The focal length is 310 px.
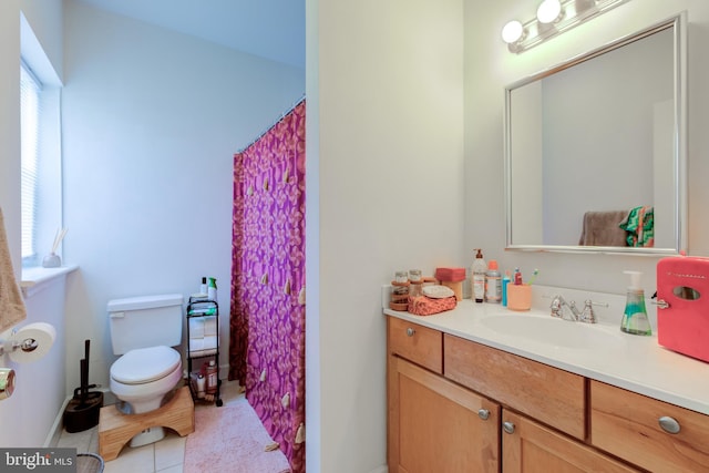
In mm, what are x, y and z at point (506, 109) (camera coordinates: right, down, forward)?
(743, -621, 1521)

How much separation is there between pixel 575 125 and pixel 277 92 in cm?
236

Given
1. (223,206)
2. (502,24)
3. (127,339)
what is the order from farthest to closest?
1. (223,206)
2. (127,339)
3. (502,24)

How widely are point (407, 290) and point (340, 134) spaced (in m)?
0.76

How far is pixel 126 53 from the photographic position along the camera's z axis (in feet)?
7.35

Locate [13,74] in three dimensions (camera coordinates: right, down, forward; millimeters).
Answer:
(-1328, -631, 1216)

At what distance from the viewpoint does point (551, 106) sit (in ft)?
4.58

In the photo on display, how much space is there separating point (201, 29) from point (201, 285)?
197cm

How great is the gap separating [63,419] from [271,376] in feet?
4.36

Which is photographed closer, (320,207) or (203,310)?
(320,207)

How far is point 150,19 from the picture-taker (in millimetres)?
2277

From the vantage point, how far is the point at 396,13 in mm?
1510

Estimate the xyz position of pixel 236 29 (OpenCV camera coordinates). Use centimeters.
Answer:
(-89, -157, 236)

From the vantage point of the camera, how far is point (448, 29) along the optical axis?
1702mm

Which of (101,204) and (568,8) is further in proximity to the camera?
(101,204)

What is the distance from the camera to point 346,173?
1.37 m

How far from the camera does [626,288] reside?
1161mm

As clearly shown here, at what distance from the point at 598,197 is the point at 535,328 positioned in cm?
58

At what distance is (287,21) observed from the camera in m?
2.26

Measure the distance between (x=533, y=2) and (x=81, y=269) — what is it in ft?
10.0

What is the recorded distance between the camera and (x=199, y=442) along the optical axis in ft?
5.91

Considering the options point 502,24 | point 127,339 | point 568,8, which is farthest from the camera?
point 127,339

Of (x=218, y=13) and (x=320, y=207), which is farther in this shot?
(x=218, y=13)
